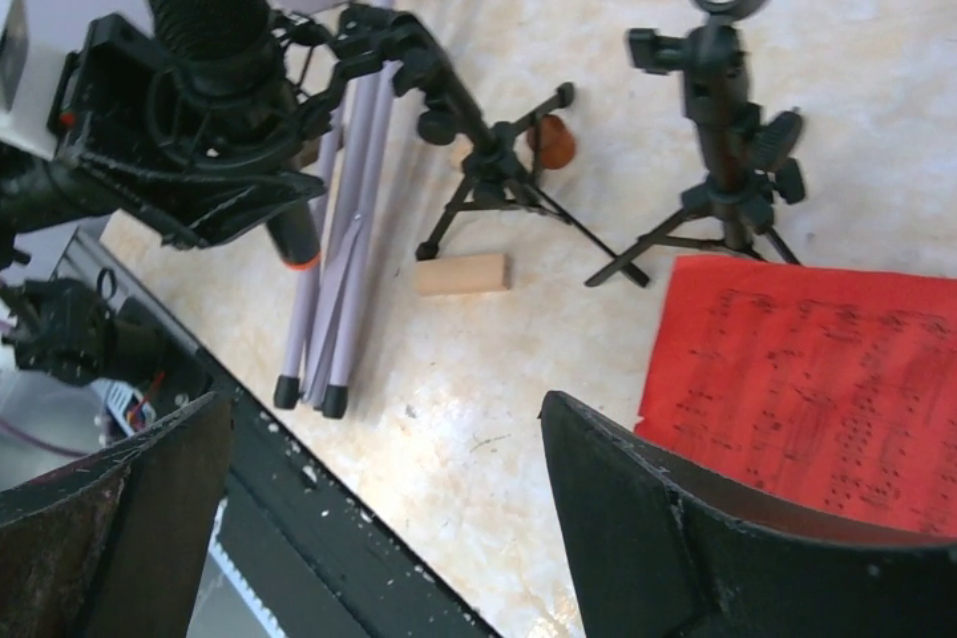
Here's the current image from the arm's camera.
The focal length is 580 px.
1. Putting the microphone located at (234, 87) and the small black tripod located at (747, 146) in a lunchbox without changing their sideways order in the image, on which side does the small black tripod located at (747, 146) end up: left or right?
right
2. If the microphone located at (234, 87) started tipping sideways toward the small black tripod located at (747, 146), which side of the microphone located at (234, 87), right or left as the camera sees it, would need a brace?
right
